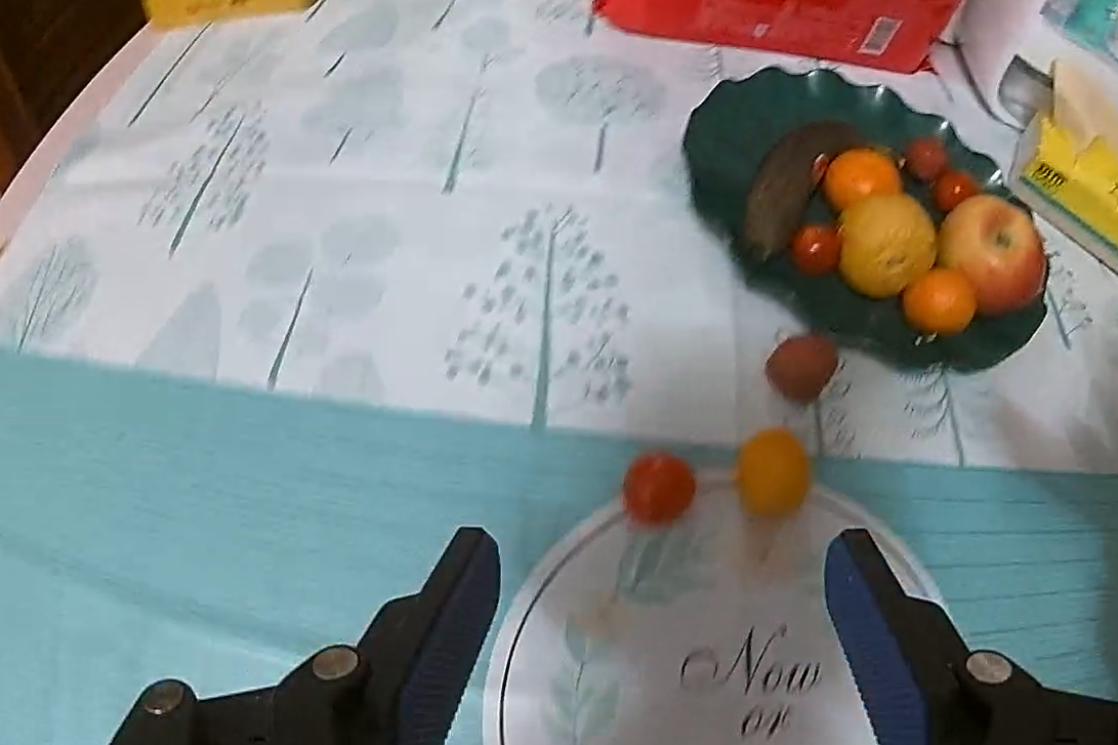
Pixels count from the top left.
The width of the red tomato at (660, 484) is 2.8cm.
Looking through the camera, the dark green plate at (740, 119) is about 37.2cm away.
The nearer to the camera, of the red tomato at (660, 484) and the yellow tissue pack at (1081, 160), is the red tomato.
